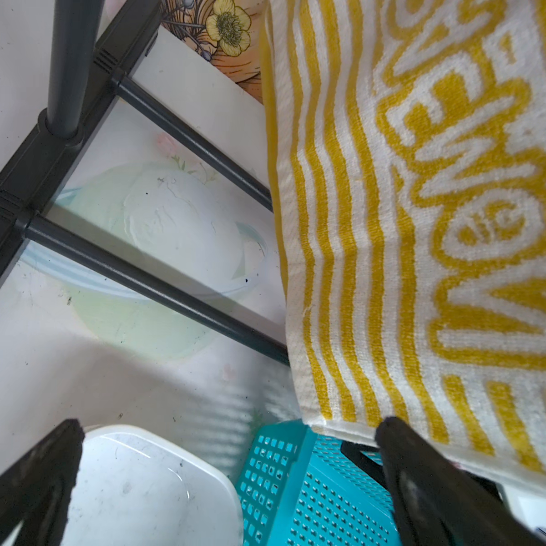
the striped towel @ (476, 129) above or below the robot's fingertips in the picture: above
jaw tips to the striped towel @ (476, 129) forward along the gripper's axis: 0.087 metres
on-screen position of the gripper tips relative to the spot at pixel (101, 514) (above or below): above
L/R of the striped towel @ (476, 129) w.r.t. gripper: right
